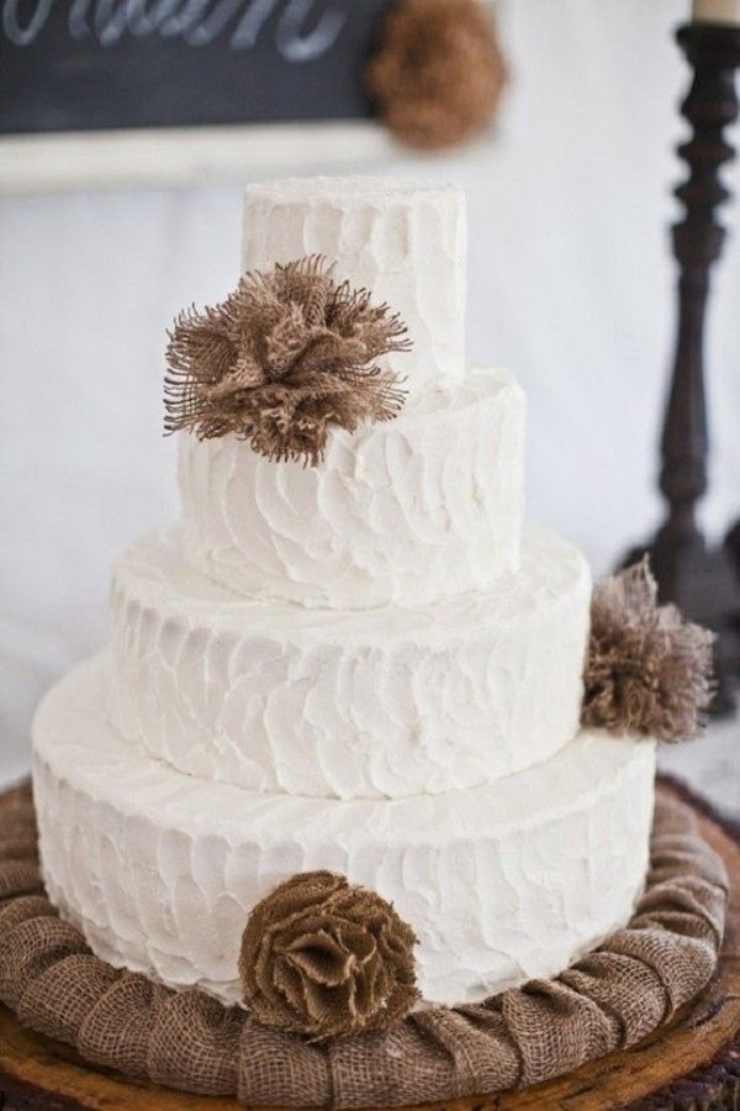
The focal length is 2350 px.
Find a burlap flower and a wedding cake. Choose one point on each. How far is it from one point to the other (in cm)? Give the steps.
Burlap flower: pixel (284, 362), depth ≈ 128.7 cm
Wedding cake: pixel (348, 665), depth ≈ 132.6 cm
Offset across the image ≈ 17.2 cm
Depth offset = 132.6 - 128.7 = 3.9 cm
Straight-line distance = √(offset across the image² + depth offset²) = √(17.2² + 3.9²) = 17.6 cm
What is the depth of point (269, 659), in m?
1.333
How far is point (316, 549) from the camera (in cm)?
135.3
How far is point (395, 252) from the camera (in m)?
1.359
